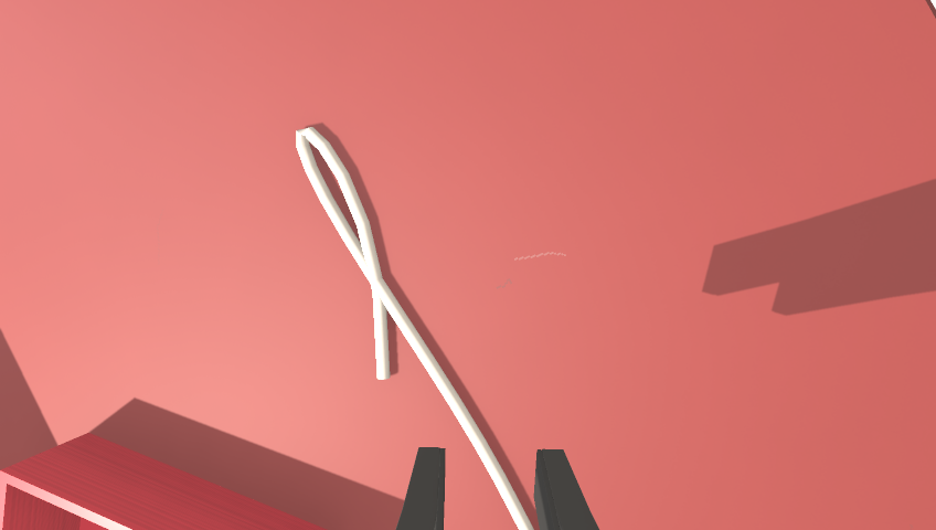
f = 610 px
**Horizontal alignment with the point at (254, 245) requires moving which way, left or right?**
Left.

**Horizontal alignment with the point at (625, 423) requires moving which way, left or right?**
Right.

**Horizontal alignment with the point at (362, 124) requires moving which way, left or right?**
Left.

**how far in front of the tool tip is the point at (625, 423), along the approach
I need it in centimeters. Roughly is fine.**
Approximately 6 cm.

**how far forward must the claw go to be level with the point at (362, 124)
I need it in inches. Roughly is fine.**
Approximately 4 in.

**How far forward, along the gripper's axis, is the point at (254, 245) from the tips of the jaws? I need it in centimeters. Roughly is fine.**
Approximately 12 cm.

